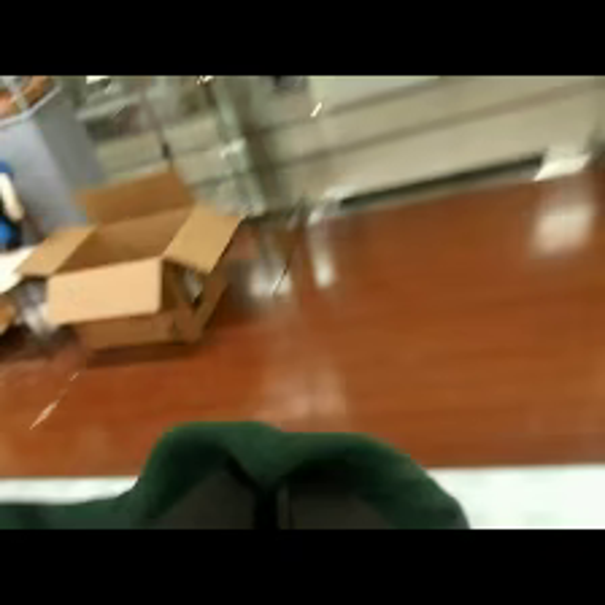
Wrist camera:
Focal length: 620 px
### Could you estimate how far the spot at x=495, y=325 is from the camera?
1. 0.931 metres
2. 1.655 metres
1.

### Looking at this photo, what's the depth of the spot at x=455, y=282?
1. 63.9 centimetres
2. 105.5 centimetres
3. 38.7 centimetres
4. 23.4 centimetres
2.

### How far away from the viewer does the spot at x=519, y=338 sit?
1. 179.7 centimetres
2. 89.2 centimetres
2.

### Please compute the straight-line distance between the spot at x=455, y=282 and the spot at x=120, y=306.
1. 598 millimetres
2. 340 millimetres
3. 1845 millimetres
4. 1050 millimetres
1.

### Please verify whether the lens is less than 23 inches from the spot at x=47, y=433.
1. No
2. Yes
1.

